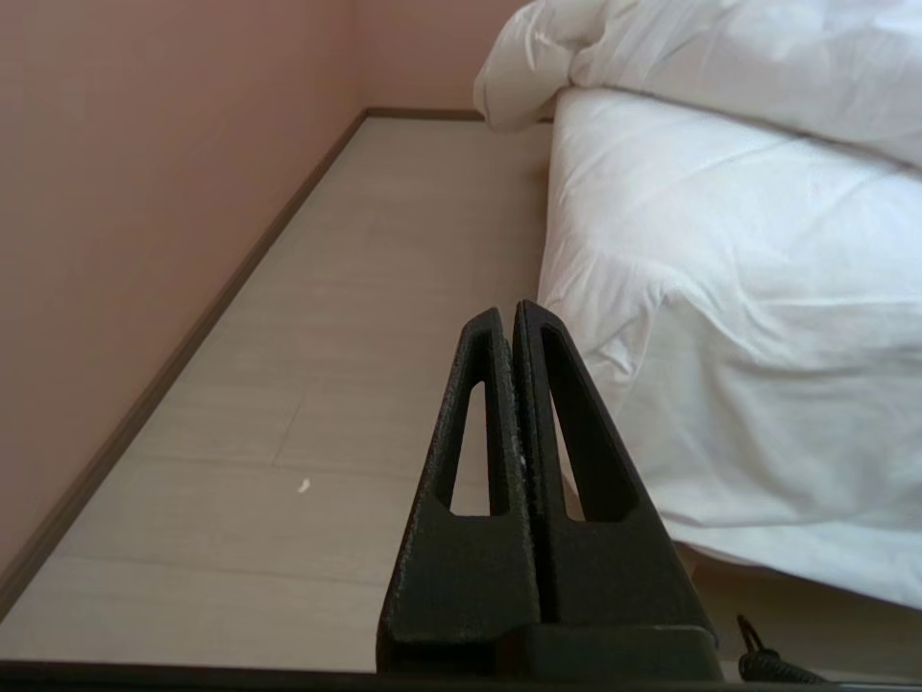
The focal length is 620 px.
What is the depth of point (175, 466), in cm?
101.1
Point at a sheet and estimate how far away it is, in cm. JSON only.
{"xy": [810, 299], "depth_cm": 45.3}
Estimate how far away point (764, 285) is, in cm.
45.7
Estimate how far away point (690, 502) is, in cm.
53.6
